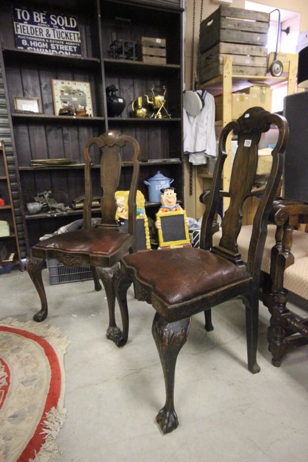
> Where along the depth axis is the brass kettle at (157, 103), counting from the camera?
2.53 m
> Give me the depth of the wooden packing crate at (233, 27).
2.38 m
> What is the true 3D distance from the wooden packing crate at (233, 27) to the spot at pixel (284, 73)?
0.57 m
> Tell me if the cardboard box at (246, 101) is nearer to the camera than 1.7 m. Answer yes or no.
No
